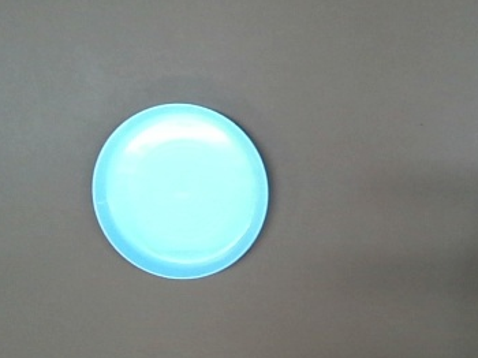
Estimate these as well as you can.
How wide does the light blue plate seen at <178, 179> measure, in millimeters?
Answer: about 184 mm
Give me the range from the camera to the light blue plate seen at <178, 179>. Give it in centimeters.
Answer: about 56.7 cm
